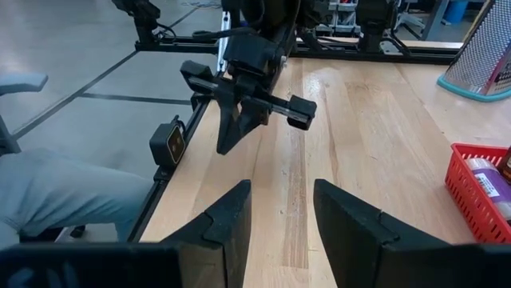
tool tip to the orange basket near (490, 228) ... 11.0 inches.
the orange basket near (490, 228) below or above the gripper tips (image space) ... Below.
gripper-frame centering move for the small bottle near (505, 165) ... 11.5 inches to the right, then 3.0 inches down.
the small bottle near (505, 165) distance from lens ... 12.2 inches.
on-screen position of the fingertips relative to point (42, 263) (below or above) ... Above.
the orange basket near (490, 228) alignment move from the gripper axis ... 8.9 inches to the right, then 4.5 inches down.
